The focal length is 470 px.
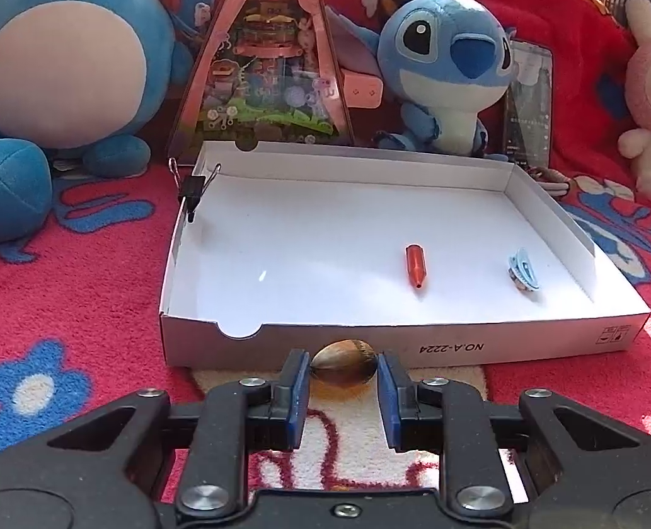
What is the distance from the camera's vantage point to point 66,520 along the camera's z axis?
0.167 feet

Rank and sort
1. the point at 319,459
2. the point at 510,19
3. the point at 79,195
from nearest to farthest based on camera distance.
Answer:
the point at 319,459 < the point at 79,195 < the point at 510,19

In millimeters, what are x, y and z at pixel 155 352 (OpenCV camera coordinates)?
(-91, 47, 238)

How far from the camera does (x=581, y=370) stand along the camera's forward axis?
0.263m

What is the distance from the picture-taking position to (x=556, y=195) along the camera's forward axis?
0.477 metres

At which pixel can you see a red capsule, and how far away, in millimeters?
[415,267], 316 millimeters

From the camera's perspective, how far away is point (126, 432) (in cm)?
7.8

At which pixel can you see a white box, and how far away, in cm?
(481, 349), 24.8 cm

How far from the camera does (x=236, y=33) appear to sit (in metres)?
0.388

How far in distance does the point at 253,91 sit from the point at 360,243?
0.187 m

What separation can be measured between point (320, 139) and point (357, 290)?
19.8 cm

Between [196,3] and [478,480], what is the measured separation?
0.430 meters

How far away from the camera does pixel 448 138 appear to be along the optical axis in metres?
0.451

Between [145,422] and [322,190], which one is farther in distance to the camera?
[322,190]

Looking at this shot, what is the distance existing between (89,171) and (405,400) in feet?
1.287

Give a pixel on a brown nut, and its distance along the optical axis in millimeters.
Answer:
[344, 362], 155 millimeters

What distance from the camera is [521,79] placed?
517 mm

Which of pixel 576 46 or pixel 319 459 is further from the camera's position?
pixel 576 46

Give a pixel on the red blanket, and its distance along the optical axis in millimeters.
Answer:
(34, 304), 244 millimeters

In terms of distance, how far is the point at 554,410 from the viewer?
0.285 ft

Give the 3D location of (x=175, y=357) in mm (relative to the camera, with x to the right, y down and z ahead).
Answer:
(-75, 46, 225)
